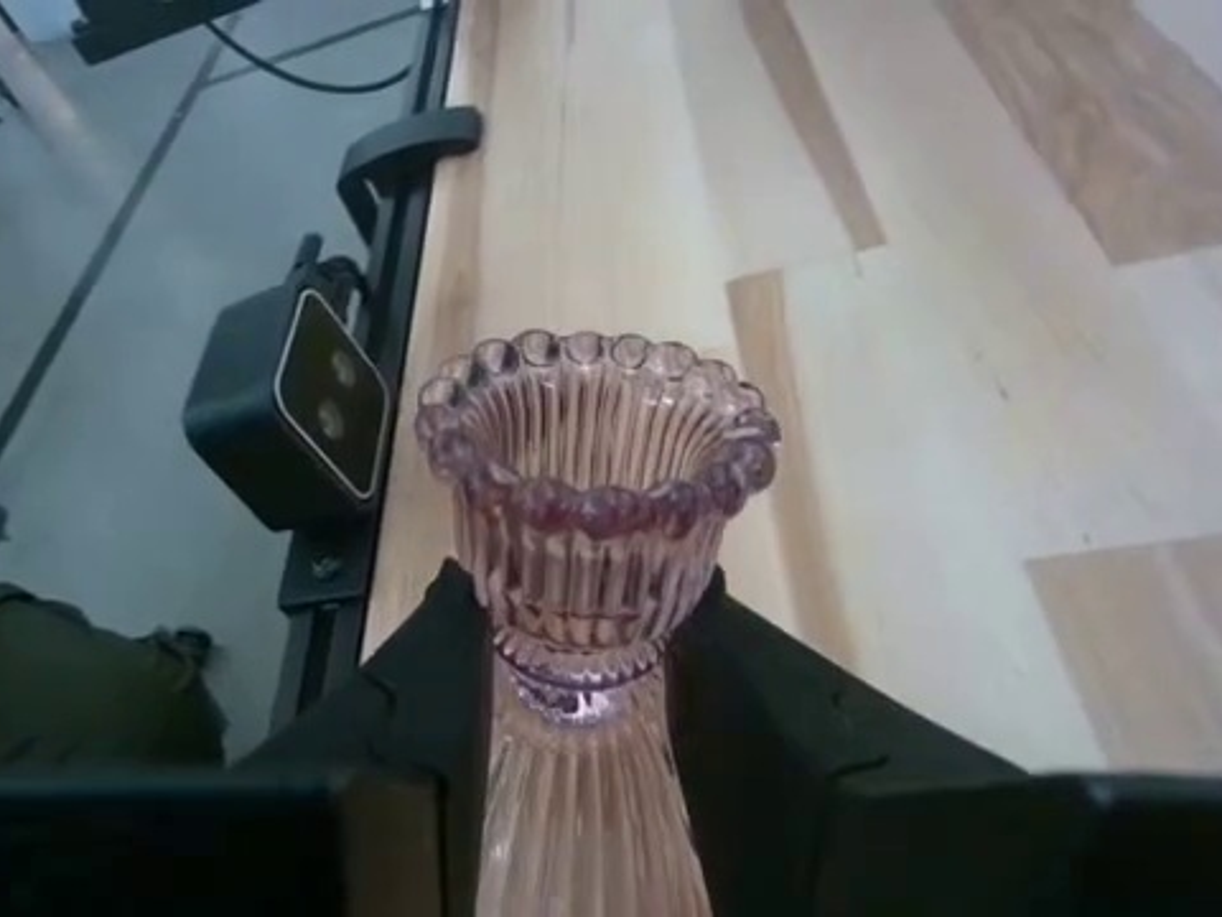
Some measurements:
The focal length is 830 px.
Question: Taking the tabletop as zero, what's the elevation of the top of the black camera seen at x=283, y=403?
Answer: ~5.3 centimeters

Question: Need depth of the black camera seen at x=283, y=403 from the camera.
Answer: ~18.1 centimeters

